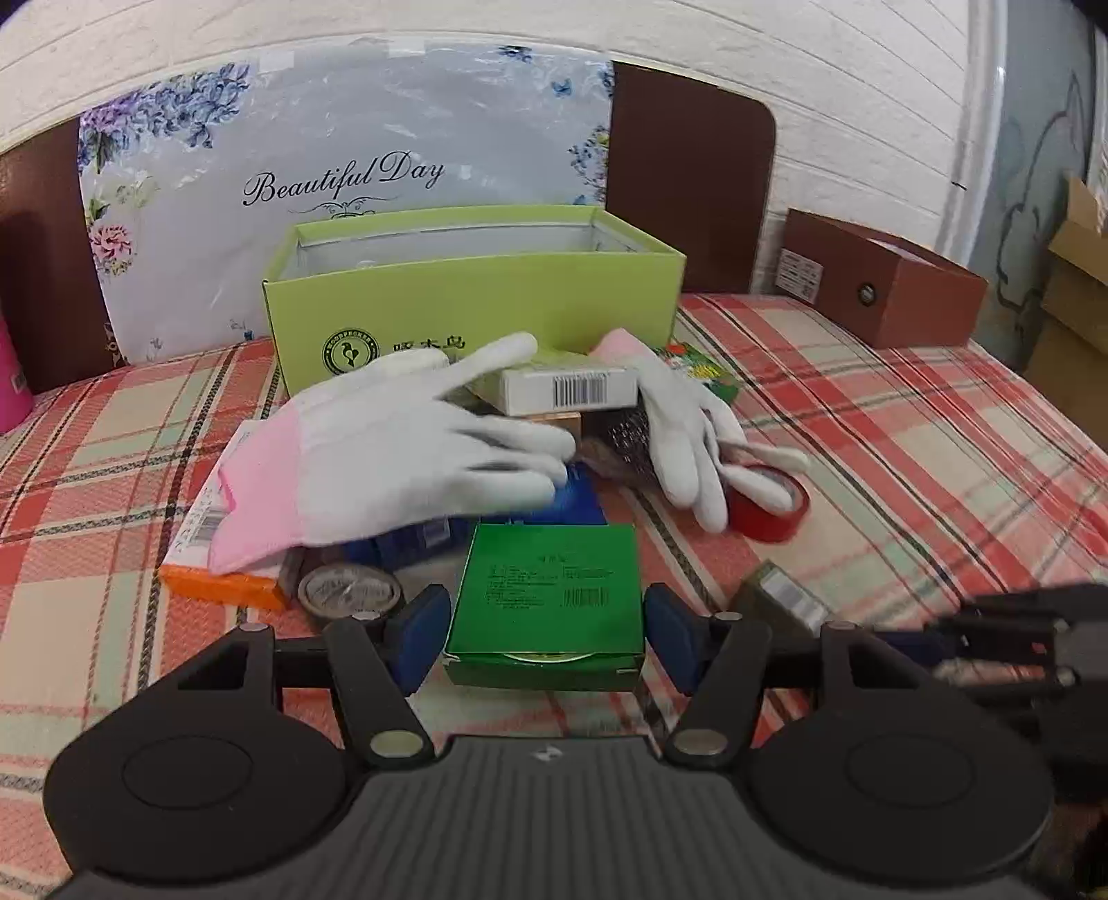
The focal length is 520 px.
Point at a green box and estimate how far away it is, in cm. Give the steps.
Pixel: (540, 588)
Edges: (456, 606), (641, 608)
Apparent size = sqrt((641 - 456)**2 + (608 - 606)**2) = 185 px
Physical size ~ 5.2 cm
Distance = focal length * physical size / apparent size = 520 * 5.2 / 185 = 14.6 cm
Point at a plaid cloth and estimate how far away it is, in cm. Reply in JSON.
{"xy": [952, 485], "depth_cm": 31.0}
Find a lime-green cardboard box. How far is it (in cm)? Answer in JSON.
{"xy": [359, 289], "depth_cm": 27.8}
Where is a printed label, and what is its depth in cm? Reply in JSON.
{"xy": [798, 273], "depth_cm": 54.8}
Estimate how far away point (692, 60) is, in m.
0.397
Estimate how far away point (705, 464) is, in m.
0.243
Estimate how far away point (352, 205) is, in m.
0.377
